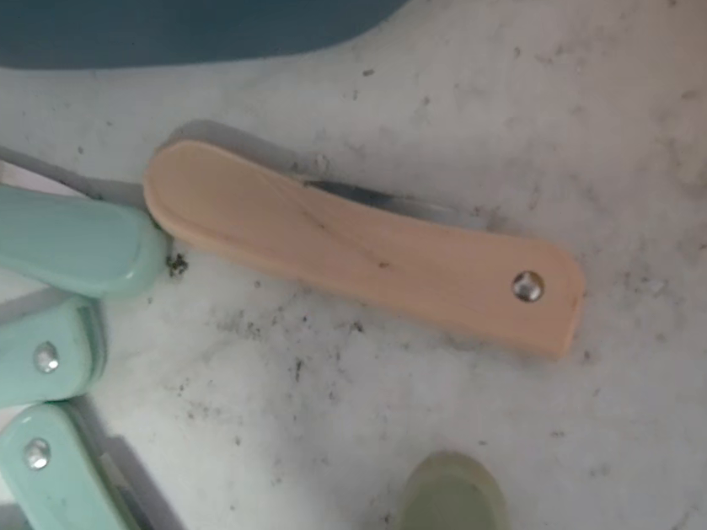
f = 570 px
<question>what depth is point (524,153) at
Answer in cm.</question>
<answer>13.0 cm</answer>
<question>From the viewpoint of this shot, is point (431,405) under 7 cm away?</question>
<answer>no</answer>
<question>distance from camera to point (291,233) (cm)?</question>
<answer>12.7 cm</answer>
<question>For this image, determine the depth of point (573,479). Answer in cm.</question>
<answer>12.0 cm</answer>
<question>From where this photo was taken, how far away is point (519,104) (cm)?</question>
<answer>13.1 cm</answer>
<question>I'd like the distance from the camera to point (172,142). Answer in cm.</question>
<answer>14.3 cm</answer>
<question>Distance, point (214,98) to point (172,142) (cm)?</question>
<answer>1.5 cm</answer>
